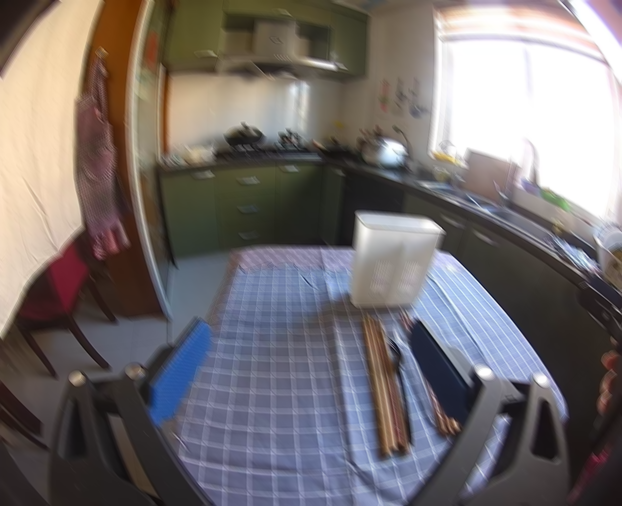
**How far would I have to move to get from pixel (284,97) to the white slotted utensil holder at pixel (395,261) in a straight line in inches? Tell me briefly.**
86.3 in or so.

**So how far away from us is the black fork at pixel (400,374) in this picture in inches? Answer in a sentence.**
It's about 11.3 in away.

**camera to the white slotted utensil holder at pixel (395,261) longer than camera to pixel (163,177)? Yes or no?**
No

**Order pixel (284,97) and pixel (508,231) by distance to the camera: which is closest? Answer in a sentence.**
Pixel (508,231) is in front.

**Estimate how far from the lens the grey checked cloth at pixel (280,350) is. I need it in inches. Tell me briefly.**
Approximately 12.9 in.

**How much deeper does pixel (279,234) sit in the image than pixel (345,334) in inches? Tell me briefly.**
64.3 in, approximately.

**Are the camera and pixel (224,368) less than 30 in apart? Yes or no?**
Yes

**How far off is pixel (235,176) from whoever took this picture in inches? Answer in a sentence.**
It's 63.0 in away.

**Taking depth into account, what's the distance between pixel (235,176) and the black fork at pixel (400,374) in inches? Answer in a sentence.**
It's about 64.5 in.

